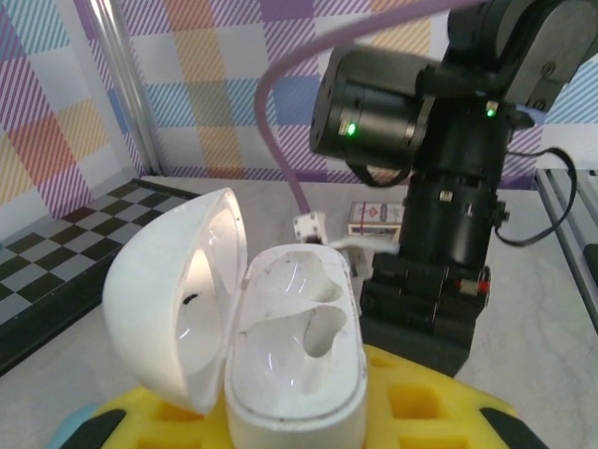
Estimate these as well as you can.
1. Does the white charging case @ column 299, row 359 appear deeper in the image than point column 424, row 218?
No.
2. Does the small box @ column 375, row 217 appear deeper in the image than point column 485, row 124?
Yes.
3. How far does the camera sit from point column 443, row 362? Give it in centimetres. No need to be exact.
20 centimetres.
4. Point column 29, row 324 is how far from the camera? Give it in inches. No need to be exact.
16 inches.
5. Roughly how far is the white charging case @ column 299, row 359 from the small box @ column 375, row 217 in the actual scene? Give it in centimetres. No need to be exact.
48 centimetres.
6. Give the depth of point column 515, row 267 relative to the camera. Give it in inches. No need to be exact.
17 inches.
